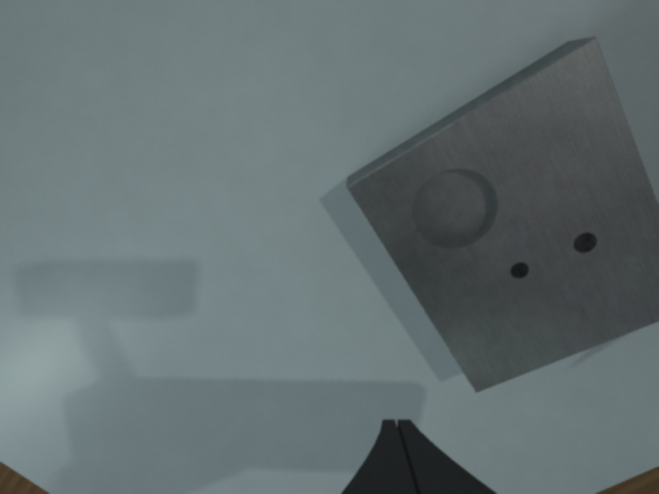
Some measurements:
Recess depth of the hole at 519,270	0.8 cm
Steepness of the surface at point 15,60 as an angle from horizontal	0°
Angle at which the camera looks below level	67°
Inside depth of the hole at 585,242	0.6 cm
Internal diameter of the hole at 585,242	0.8 cm
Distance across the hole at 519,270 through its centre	0.6 cm
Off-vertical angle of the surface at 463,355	90°
